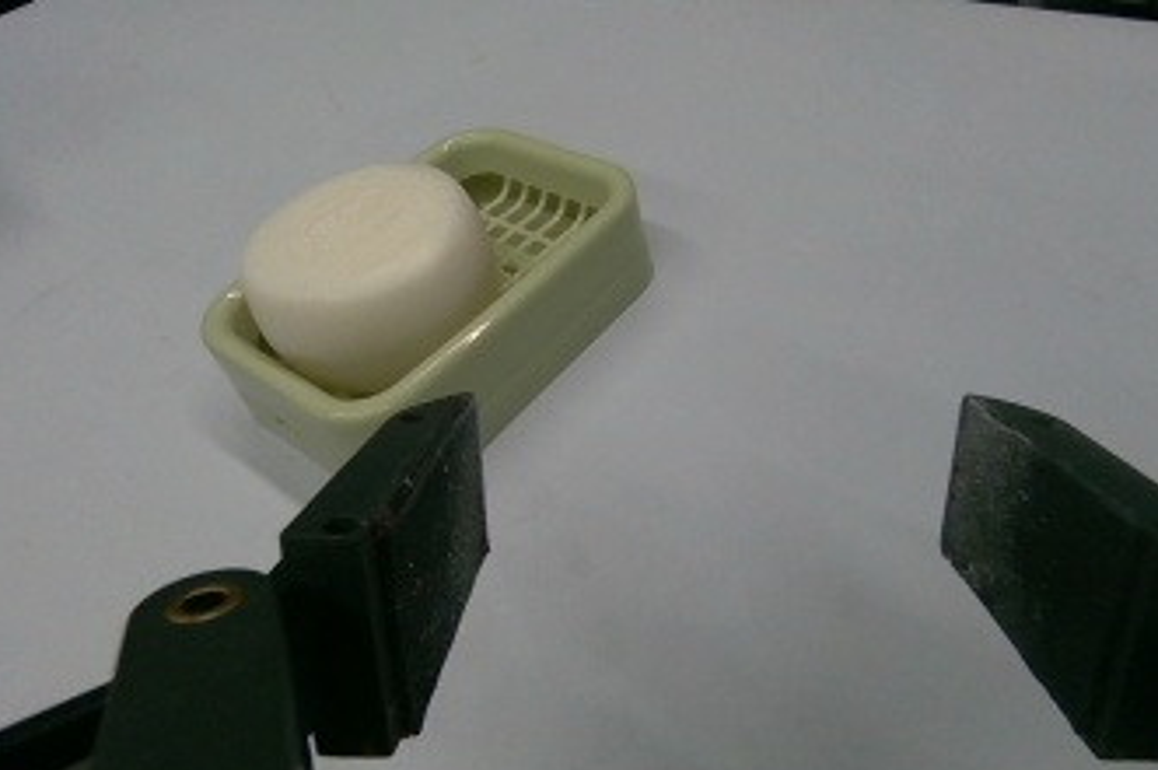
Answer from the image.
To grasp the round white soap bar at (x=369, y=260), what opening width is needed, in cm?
About 6.4cm.
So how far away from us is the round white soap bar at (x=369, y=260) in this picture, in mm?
About 193mm.
